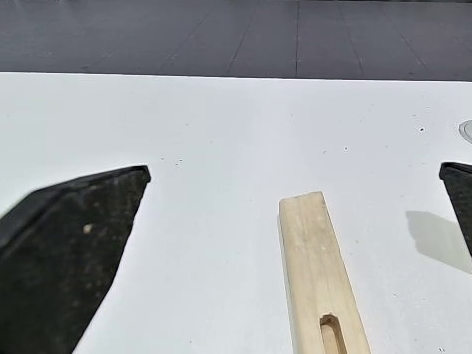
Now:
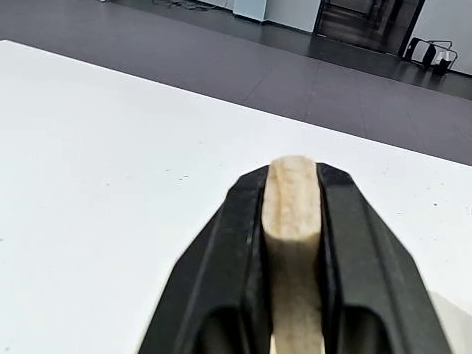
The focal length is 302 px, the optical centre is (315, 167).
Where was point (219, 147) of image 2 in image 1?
[207, 125]
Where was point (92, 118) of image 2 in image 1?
[84, 126]
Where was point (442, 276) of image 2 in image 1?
[431, 194]
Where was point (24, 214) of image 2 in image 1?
hidden
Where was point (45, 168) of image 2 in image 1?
hidden
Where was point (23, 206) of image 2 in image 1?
hidden
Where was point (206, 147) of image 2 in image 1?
[195, 128]
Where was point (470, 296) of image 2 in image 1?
hidden
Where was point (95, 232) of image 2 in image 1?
hidden
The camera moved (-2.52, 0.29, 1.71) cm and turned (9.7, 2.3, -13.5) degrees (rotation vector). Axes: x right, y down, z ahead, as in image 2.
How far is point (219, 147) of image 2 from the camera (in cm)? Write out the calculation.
In image 1: (207, 125)
Lens distortion: small
Corrected for the turn = (207, 125) rotated by (-9.7, -2.3, 13.5) degrees = (202, 150)
Disparity in x = 202 - 219 = -17 px
Pixels from centre = 202 - 315 = -113 px
Depth = (focal length * move right - pixels from centre * move ahead) / disparity = (302 * (-2.52) - (-113) * 1.71) / (-17) = (-761.04 - (-193.23)) / (-17) = -567.81 / (-17) = 33.4 cm
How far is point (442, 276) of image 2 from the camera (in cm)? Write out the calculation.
In image 1: (431, 194)
Lens distortion: small
Corrected for the turn = (431, 194) rotated by (-9.7, -2.3, 13.5) degrees = (406, 272)
Disparity in x = 406 - 442 = -36 px
Pixels from centre = 406 - 315 = 91 px
Depth = (focal length * move right - pixels from centre * move ahead) / disparity = (302 * (-2.52) - 91 * 1.71) / (-36) = (-761.04 - 155.61) / (-36) = -916.65 / (-36) = 25.5 cm
